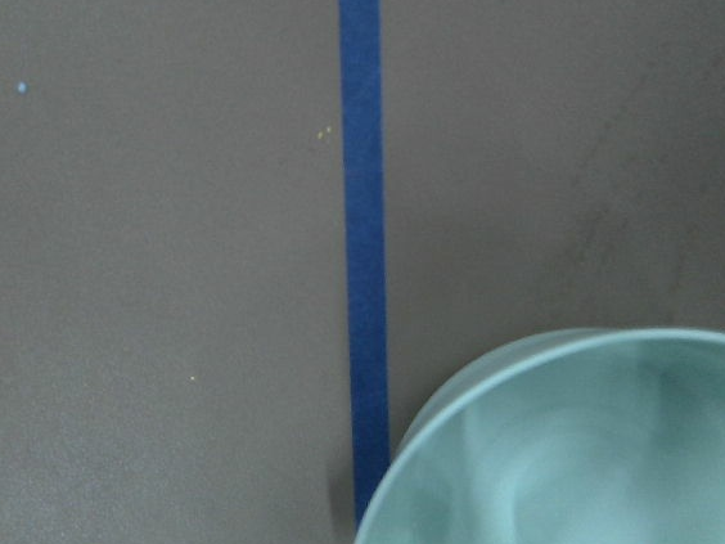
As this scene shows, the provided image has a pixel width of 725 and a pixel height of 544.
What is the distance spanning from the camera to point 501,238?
0.157 metres

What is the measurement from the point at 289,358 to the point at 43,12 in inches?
4.31

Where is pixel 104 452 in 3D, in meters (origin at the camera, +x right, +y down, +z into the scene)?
(-0.073, 0.051, 0.168)

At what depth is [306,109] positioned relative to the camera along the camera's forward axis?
0.153 metres

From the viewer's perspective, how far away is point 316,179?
0.155 meters

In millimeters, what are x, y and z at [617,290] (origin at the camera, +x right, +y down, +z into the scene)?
(67, 5, 159)

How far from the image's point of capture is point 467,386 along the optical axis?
159 mm

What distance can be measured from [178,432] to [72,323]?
0.137ft

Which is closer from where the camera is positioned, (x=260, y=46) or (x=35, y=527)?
(x=260, y=46)

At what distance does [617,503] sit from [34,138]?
18.6 cm

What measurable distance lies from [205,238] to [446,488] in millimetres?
94

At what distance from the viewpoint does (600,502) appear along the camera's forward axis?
166 mm

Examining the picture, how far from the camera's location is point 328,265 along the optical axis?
15.9cm

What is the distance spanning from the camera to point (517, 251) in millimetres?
158

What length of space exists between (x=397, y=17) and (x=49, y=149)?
0.097 metres

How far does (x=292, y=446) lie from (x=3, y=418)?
0.083 metres

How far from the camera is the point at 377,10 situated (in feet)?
0.490

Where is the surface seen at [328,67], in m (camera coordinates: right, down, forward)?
(-0.009, -0.052, 0.151)

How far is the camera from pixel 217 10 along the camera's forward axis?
0.150 meters
